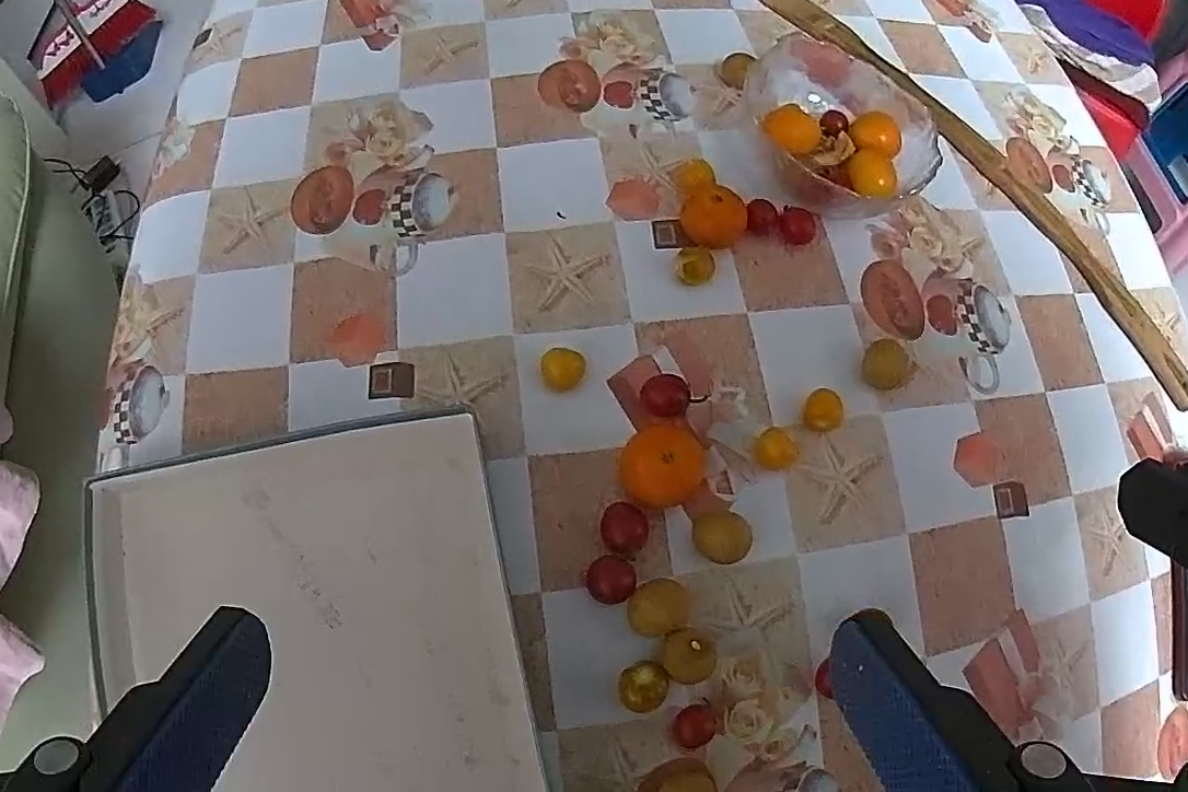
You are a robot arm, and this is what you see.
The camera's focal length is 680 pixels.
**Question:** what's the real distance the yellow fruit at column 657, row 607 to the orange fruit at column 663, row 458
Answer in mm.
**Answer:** About 66 mm

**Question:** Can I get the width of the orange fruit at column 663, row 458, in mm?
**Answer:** About 39 mm

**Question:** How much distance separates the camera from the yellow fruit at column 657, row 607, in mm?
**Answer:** About 286 mm

